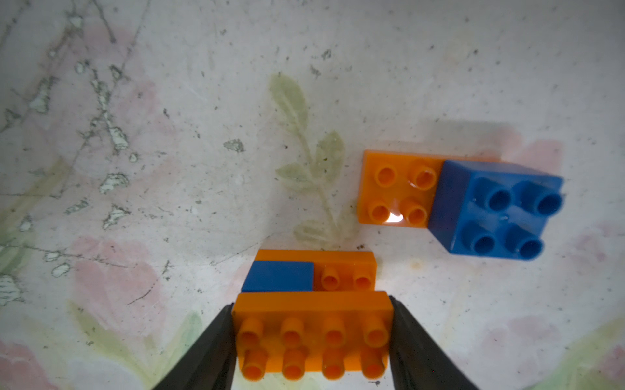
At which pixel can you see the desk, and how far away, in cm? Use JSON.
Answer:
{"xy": [169, 135], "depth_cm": 10.6}

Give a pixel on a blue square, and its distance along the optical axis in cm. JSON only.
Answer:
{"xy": [279, 277], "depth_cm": 10.3}

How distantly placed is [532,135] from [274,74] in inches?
4.62

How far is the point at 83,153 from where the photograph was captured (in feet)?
0.363

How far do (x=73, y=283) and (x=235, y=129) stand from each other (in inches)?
5.68

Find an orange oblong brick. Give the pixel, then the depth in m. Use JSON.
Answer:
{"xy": [312, 337], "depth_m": 0.084}

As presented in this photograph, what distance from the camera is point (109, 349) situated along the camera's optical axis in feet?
0.506

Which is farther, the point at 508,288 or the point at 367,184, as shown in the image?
the point at 508,288

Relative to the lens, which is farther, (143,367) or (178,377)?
(143,367)

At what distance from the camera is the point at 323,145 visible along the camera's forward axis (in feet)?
0.340

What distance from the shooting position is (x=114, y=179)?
4.50 inches

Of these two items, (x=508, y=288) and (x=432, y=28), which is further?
(x=508, y=288)

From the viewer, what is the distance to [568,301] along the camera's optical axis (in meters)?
0.123

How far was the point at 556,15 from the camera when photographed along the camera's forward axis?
0.276 ft

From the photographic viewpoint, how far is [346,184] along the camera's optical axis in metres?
0.109

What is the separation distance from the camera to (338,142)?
103 millimetres

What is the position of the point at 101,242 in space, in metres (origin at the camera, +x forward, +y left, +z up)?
(0.127, 0.121, -0.028)

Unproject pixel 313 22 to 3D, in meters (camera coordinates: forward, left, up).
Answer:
(0.089, -0.002, 0.064)

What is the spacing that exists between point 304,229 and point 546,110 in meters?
0.119
